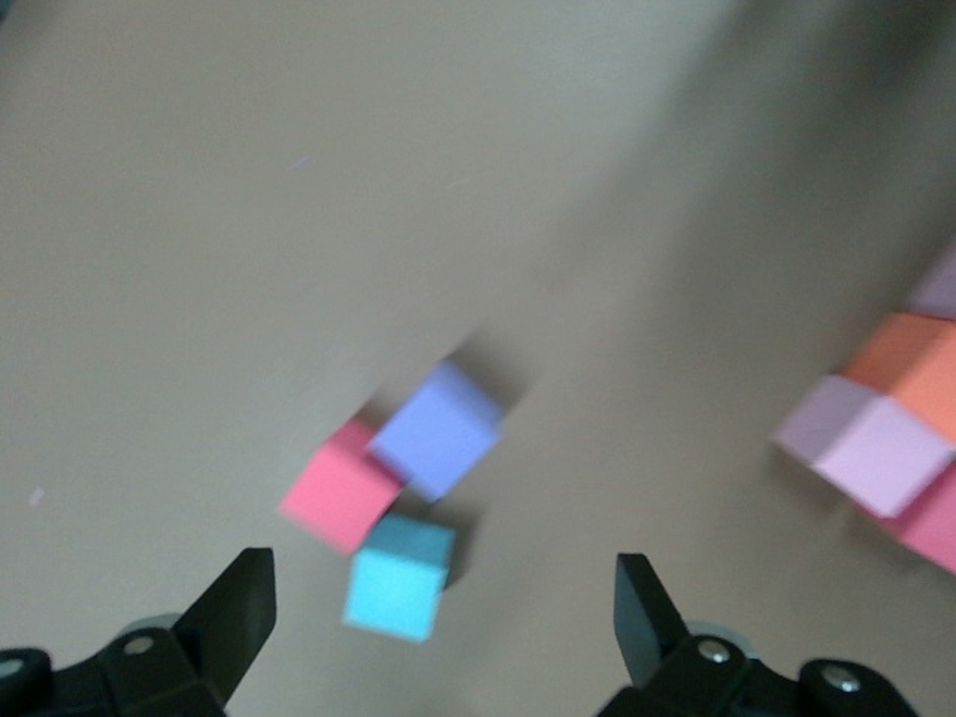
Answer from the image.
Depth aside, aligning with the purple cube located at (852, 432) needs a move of 24 centimeters to the right and 0 centimeters up.
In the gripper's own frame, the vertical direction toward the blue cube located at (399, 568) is down.
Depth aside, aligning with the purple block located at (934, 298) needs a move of 32 centimeters to the right and 9 centimeters up.
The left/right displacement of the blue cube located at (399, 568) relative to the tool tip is 5 centimeters to the left.
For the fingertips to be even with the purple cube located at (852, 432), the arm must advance 20 centimeters.
